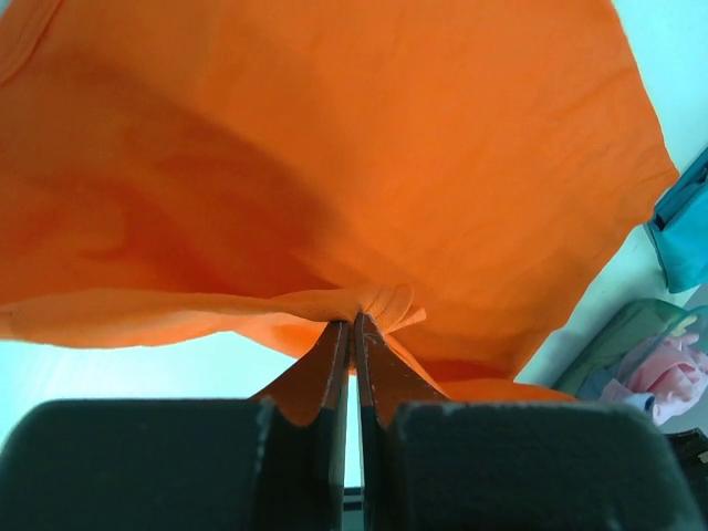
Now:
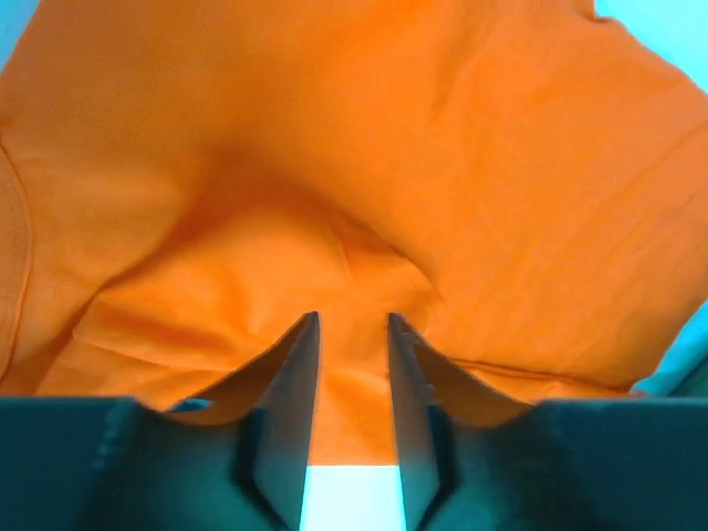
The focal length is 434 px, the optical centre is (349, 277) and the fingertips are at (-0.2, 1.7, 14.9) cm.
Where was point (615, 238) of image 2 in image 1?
[554, 160]
